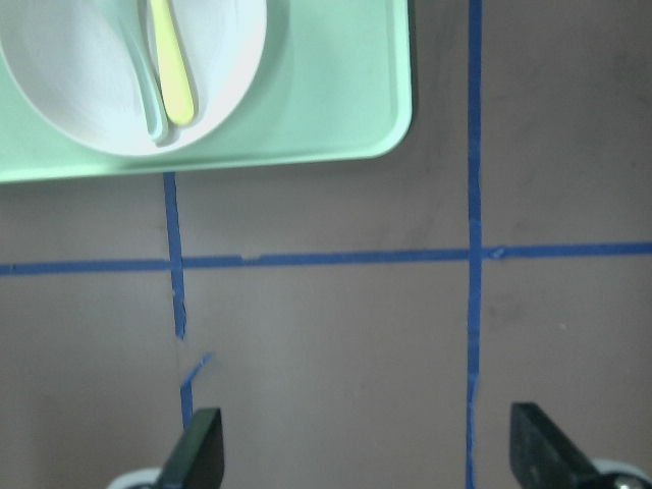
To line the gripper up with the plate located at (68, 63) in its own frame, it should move 8 in to the left and 7 in up.
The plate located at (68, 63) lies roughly 14 in from the fingertips.
